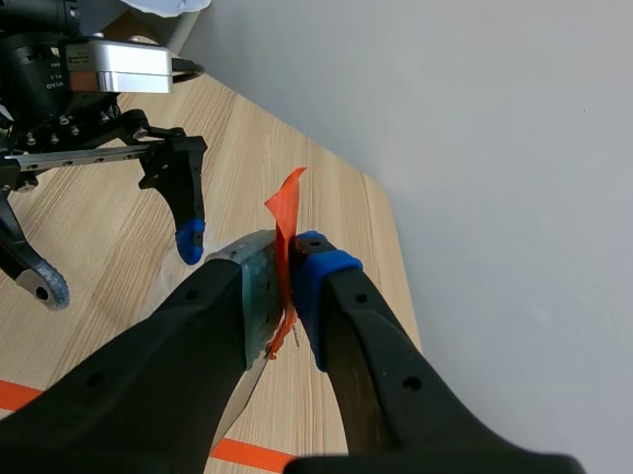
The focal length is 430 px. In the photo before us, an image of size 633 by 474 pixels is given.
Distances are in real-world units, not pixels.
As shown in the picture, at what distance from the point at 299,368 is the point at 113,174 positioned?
1.076ft

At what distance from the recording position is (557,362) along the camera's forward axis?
3.006 ft

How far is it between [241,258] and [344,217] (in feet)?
2.30

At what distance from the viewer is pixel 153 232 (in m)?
0.51

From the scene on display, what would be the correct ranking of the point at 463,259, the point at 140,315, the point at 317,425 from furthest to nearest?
1. the point at 463,259
2. the point at 317,425
3. the point at 140,315

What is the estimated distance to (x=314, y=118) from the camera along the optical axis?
1.01 m

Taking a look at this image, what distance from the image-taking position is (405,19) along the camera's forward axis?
841mm

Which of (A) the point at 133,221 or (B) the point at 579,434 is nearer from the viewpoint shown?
(A) the point at 133,221

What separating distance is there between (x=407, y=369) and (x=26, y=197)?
0.49m

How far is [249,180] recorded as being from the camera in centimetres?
69.5

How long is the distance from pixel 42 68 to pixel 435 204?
2.666 feet

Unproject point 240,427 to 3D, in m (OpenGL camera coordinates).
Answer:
(-0.075, -0.188, -0.422)

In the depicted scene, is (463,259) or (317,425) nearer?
(317,425)

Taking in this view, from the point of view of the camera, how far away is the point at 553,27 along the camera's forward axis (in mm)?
729

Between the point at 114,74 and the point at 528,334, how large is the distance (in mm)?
961

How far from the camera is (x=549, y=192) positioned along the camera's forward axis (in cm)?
82.3

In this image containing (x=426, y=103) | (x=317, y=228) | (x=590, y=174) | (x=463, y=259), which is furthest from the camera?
(x=463, y=259)

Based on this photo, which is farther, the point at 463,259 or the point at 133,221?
the point at 463,259

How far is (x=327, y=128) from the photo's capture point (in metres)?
1.01

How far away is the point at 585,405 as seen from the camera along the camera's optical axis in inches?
36.04

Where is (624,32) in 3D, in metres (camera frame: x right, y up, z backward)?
(0.508, 0.338, -0.684)

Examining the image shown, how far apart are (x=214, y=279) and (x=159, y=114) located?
2.091ft

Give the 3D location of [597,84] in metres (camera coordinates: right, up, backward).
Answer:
(0.491, 0.267, -0.727)
